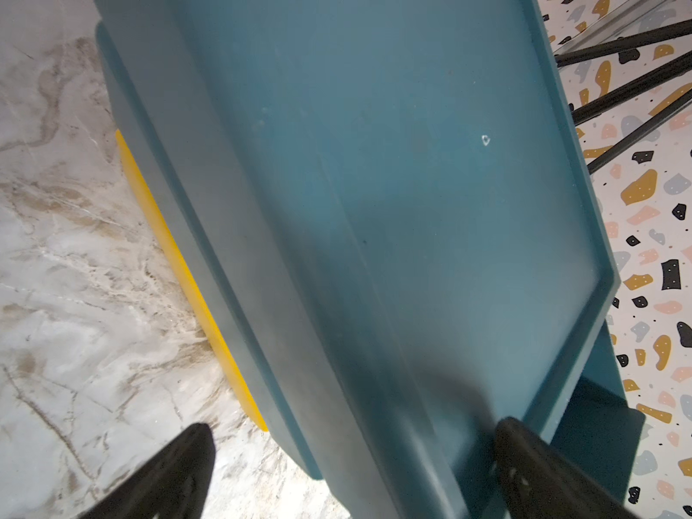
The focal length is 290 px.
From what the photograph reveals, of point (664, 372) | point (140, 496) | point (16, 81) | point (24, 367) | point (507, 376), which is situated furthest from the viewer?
point (664, 372)

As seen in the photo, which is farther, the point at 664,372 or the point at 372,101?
the point at 664,372

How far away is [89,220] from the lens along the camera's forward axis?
217 millimetres

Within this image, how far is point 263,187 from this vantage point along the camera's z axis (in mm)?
63

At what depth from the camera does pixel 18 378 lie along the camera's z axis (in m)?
0.185

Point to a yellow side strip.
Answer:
(175, 251)

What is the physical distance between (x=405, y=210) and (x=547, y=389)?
92mm

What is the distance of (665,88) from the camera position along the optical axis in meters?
0.511

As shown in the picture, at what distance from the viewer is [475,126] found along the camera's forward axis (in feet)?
0.375

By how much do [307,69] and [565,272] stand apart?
0.144 metres

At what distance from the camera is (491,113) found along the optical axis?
0.122 metres

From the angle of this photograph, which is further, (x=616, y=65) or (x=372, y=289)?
(x=616, y=65)

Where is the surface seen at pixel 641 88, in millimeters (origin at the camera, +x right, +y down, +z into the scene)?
(380, -206, 372)

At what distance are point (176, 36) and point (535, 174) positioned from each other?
0.146 m

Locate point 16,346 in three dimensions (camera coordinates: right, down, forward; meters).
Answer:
(-0.210, 0.052, 0.187)

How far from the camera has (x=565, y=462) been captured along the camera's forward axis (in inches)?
2.68

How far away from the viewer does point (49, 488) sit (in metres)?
0.183

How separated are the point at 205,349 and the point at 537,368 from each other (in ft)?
0.771
